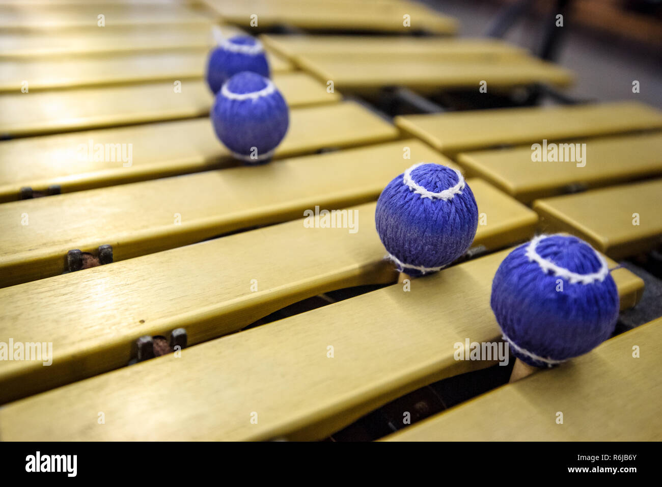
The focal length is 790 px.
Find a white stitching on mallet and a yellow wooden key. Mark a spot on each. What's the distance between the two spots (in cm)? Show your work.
White stitching on mallet: at (564, 271), depth ≈ 20.4 cm
Yellow wooden key: at (432, 72), depth ≈ 43.8 cm
Offset across the image ≈ 10.1 cm
Depth offset = 43.8 − 20.4 = 23.4 cm
Distance = √(offset across the image² + depth offset²) = √(10.1² + 23.4²) = 25.5 cm
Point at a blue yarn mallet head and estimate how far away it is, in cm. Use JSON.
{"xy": [554, 299], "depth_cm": 20.4}
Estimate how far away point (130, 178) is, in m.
0.299
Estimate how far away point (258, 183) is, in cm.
29.9
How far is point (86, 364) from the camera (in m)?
0.216
